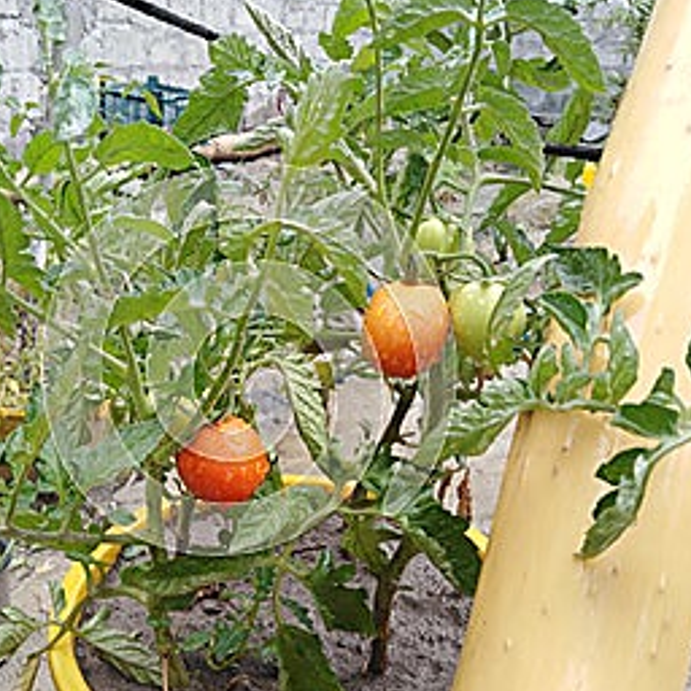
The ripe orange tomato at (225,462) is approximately 6 centimeters in width.
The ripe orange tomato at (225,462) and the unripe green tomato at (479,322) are 20 centimeters apart.
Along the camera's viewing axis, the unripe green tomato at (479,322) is 102 centimeters out.
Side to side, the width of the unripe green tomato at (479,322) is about 5 centimeters.
